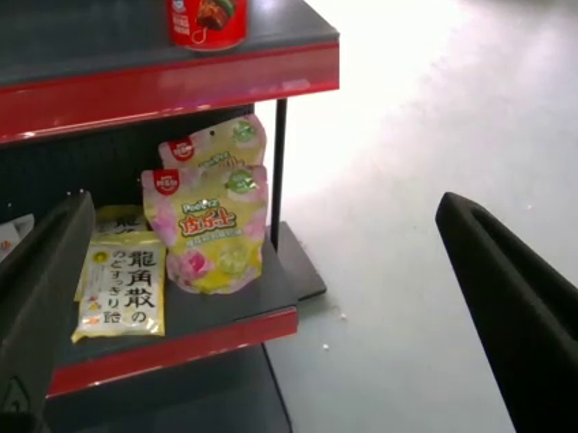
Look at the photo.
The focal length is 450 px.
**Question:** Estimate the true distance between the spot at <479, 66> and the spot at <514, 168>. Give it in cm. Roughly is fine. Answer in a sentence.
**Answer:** The straight-line distance between the spot at <479, 66> and the spot at <514, 168> is 80 cm.

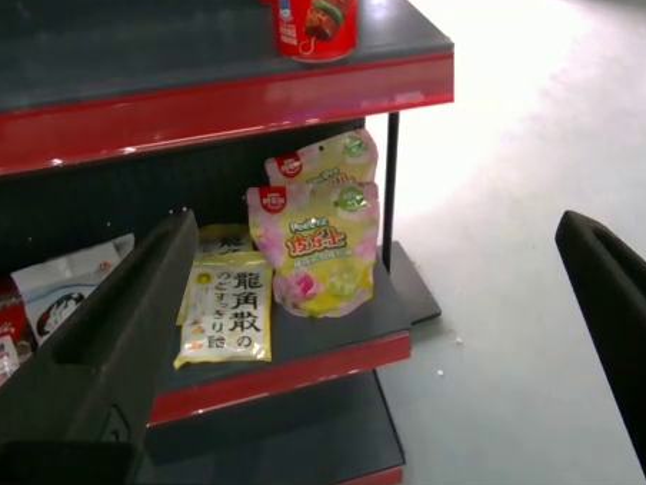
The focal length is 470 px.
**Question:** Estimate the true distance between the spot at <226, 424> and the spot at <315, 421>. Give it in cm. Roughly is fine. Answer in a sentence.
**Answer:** The straight-line distance between the spot at <226, 424> and the spot at <315, 421> is 19 cm.

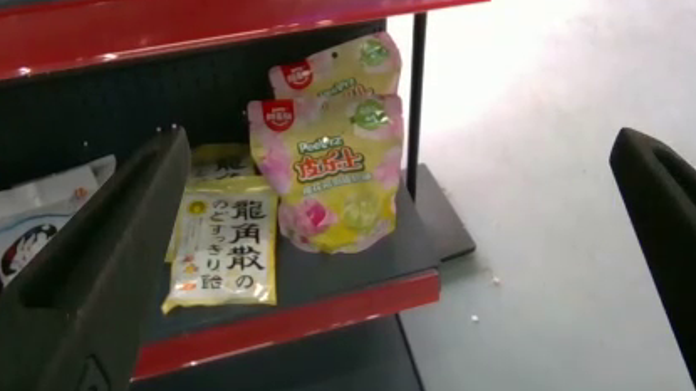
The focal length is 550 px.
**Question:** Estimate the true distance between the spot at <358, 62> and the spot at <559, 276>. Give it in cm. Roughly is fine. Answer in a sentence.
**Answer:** The straight-line distance between the spot at <358, 62> and the spot at <559, 276> is 95 cm.

